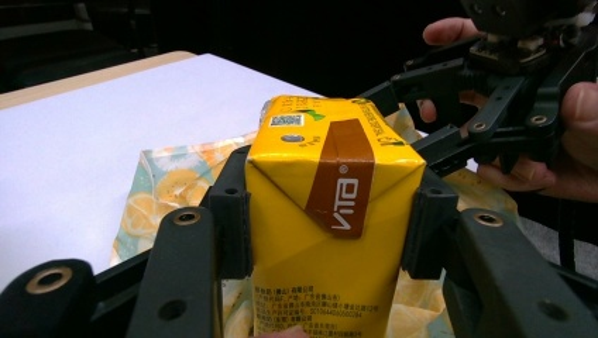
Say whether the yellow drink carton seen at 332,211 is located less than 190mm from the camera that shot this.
yep
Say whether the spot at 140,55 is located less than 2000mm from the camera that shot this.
yep
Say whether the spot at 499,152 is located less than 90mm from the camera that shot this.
nope
